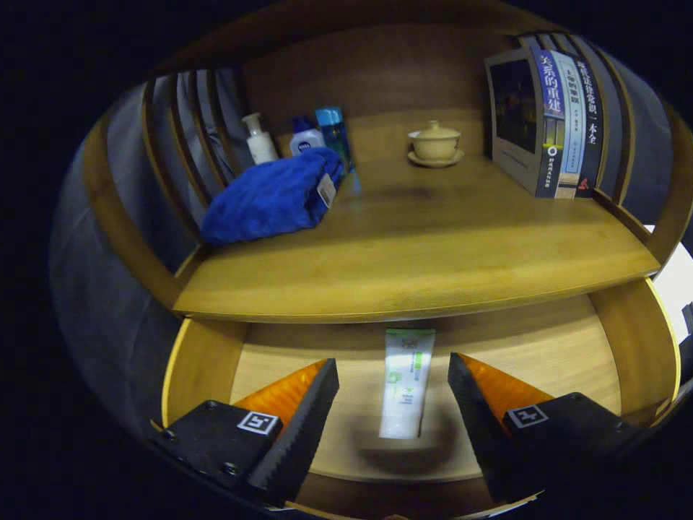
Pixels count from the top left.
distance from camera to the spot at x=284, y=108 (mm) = 348
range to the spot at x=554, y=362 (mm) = 167
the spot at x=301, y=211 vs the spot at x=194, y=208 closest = spot at x=301, y=211
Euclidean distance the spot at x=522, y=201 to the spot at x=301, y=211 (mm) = 251
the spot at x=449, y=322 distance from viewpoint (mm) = 248
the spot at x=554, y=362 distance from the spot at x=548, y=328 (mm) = 53
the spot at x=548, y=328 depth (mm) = 200
